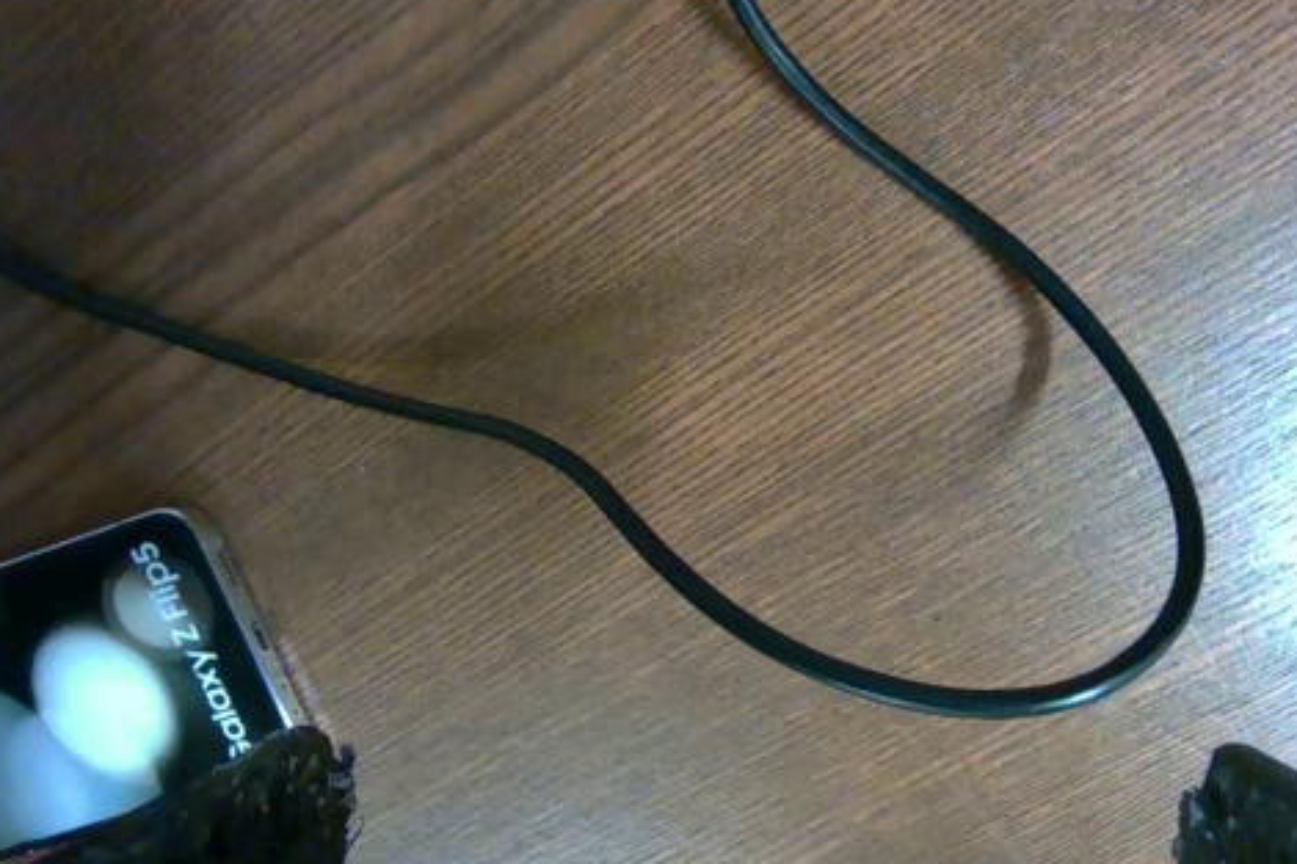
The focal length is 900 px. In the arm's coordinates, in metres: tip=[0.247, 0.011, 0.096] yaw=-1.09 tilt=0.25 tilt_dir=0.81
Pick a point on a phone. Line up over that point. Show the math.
Phone: pixel (95, 677)
Where the gripper would land: (818, 520)
Offset right in the image ≈ -0.174 m
Offset up in the image ≈ -0.044 m
Image right, in the arm's axes = (cos(yaw), sin(yaw)) = (cos(-1.09), sin(-1.09)) = (0.462, -0.887)
Image up, in the arm's axes = (-sin(yaw), cos(yaw)) = (0.887, 0.462)
Move = offset right * image right + offset up * image up = -0.174 * (0.462, -0.887) + (-0.044) * (0.887, 0.462) = (-0.119, 0.134) m
Target = tip + move = (0.247, 0.011) + (-0.119, 0.134) = (0.128, 0.145) m
Distance to move = sqrt((-0.119)^2 + 0.134^2) = 0.179 m
Lined up to begin with (within 0.02 m)? 0.179 >= 0.02, so no
